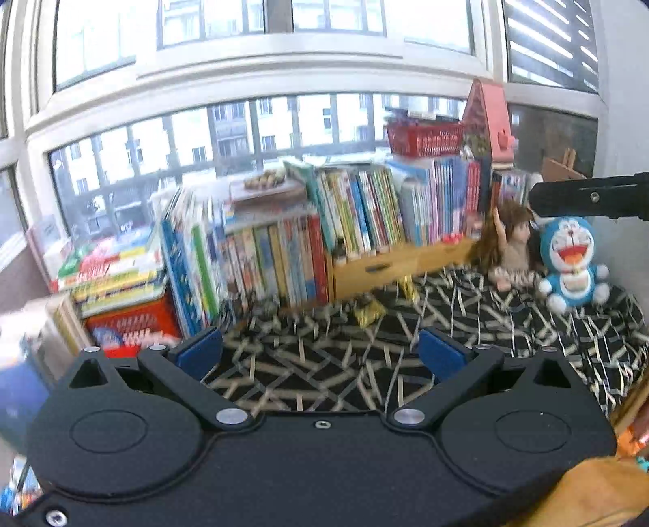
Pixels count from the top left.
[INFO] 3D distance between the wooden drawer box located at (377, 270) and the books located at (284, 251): 23.5 cm
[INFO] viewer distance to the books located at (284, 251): 69.2 cm
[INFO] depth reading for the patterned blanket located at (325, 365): 56.4 cm
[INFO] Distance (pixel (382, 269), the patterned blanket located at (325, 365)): 29.6 cm
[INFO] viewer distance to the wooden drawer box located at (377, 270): 74.6 cm
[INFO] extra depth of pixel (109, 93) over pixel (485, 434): 46.5 cm
